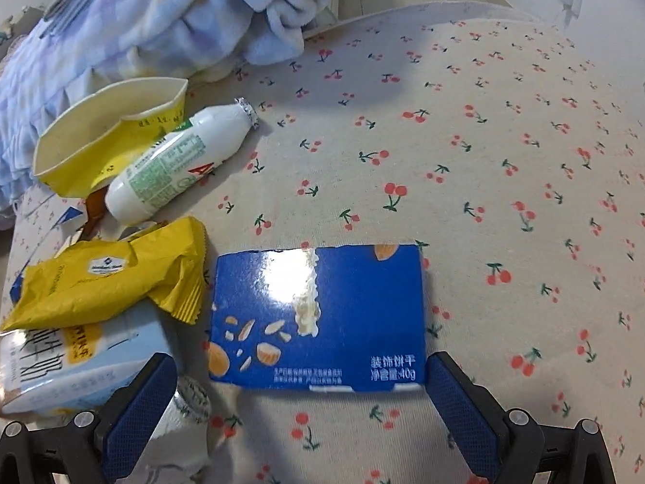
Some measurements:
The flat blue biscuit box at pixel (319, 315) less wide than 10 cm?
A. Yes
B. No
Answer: A
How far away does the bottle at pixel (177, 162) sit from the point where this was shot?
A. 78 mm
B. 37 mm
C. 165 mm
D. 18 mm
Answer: C
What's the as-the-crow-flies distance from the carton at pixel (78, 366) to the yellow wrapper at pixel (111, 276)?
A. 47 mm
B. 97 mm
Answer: A
